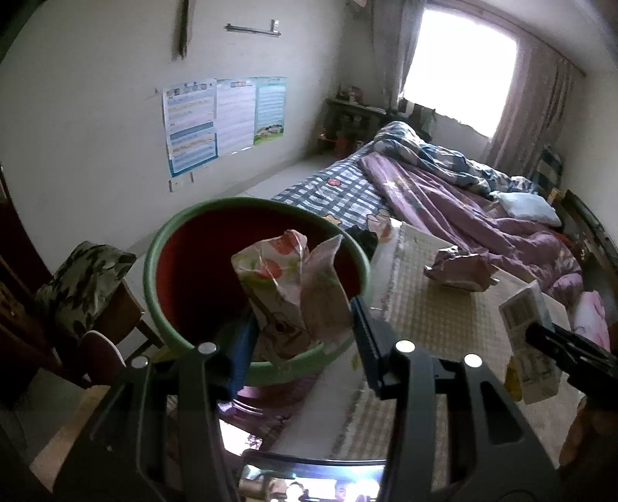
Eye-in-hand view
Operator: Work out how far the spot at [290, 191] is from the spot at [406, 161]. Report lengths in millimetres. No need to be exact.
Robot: Approx. 921 millimeters.
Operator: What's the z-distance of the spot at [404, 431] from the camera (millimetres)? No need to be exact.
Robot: Approx. 40 millimeters.
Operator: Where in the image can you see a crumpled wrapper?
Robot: [289, 285]
